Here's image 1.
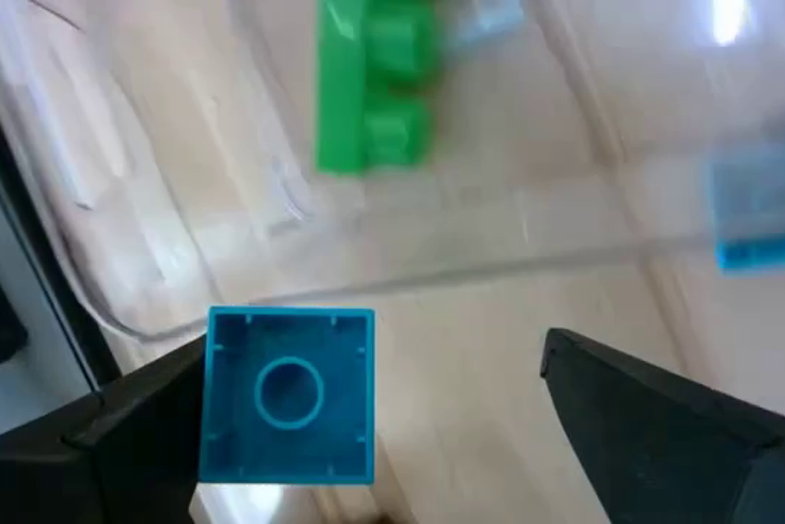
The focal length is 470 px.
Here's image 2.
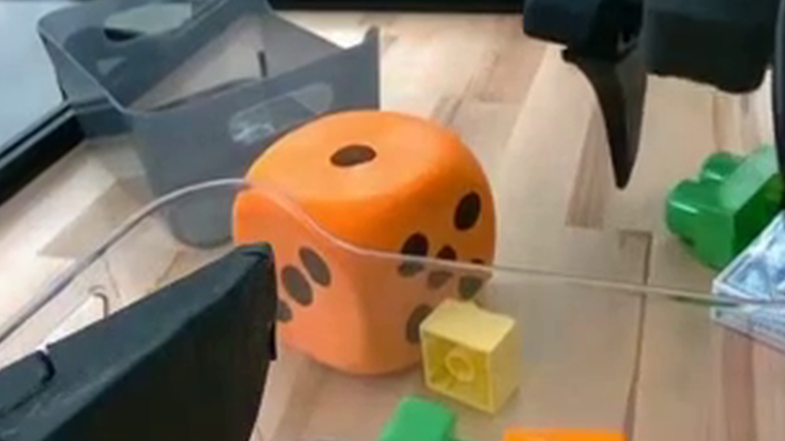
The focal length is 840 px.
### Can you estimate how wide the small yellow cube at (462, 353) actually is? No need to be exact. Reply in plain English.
For the small yellow cube at (462, 353), the width is 0.04 meters.

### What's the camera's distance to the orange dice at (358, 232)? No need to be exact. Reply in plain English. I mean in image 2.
From the lens, the orange dice at (358, 232) is about 0.30 meters away.

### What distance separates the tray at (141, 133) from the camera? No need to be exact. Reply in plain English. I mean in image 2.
As far as I can tell, the tray at (141, 133) is 0.39 meters from the camera.

